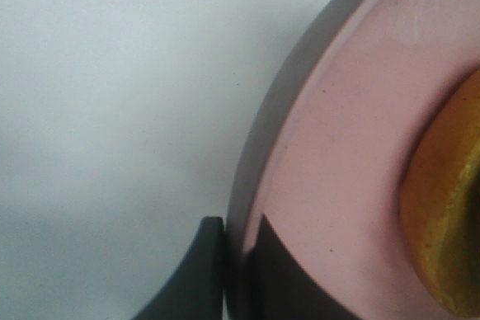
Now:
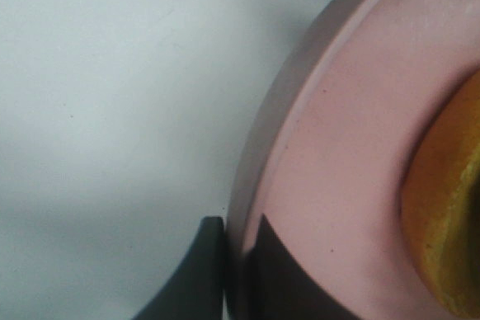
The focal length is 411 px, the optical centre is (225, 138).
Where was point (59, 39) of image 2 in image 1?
[241, 20]
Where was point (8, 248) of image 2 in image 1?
[188, 191]
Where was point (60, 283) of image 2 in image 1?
hidden
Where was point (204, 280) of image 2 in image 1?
on the gripper
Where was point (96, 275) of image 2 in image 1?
hidden
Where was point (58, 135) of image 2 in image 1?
[233, 100]
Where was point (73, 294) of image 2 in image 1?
hidden
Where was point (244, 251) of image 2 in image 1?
on the gripper
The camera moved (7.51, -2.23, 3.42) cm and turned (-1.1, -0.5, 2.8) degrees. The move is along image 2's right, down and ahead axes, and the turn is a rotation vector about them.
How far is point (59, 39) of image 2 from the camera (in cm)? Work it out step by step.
Same point in image 1: (241, 20)
Lens distortion: small
With the camera's turn undone = (241, 20) rotated by (1.1, 0.5, -2.8) degrees = (239, 11)
Shift in x = 239 - 59 = 180 px
Pixels from centre = 239 - 225 = 14 px
Depth = (focal length * move right - pixels from centre * move ahead) / shift = (411 * 7.51 - 14 * 3.42) / 180 = (3086.61 - 47.88) / 180 = 3038.73 / 180 = 16.9 cm
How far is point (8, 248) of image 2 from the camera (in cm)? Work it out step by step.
Same point in image 1: (188, 191)
Lens distortion: small
With the camera's turn undone = (188, 191) rotated by (1.1, 0.5, -2.8) degrees = (194, 185)
Shift in x = 194 - 8 = 186 px
Pixels from centre = 194 - 225 = -31 px
Depth = (focal length * move right - pixels from centre * move ahead) / shift = (411 * 7.51 - (-31) * 3.42) / 186 = (3086.61 - (-106.02)) / 186 = 3192.63 / 186 = 17.2 cm
